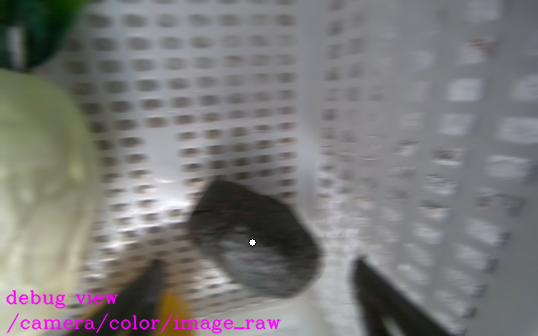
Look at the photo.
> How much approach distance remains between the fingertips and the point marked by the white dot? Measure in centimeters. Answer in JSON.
{"answer_cm": 1.0}
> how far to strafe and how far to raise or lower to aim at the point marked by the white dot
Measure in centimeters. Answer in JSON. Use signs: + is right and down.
{"right_cm": -0.2, "down_cm": -0.8}
